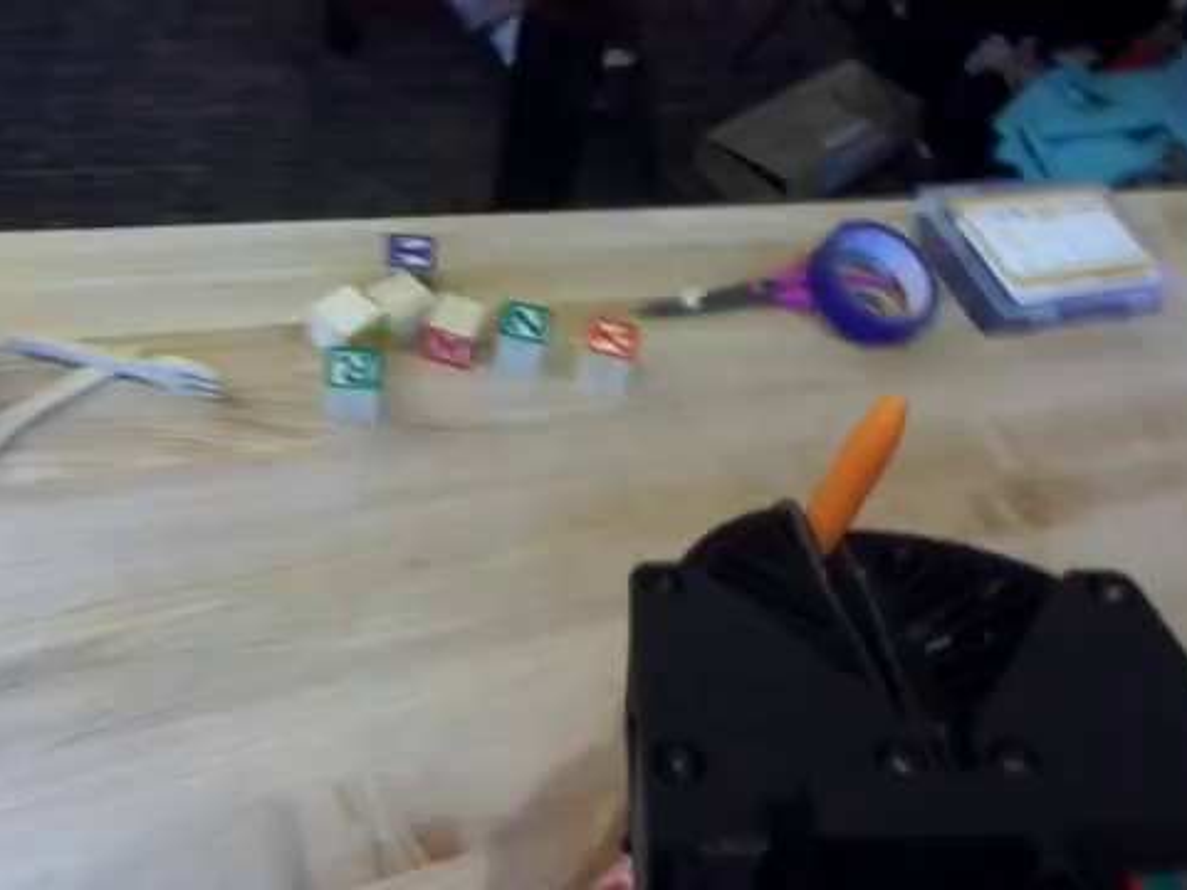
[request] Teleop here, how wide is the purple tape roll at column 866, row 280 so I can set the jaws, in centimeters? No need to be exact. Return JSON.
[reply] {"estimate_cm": 9}
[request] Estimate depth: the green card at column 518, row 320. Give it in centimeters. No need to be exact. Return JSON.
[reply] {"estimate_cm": 54}
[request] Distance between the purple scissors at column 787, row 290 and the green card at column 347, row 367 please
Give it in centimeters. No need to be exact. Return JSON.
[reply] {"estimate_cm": 31}
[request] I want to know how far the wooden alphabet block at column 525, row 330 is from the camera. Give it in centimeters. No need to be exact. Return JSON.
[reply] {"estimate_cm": 54}
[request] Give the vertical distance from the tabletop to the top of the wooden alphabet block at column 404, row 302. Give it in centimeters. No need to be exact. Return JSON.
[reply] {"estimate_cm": 3}
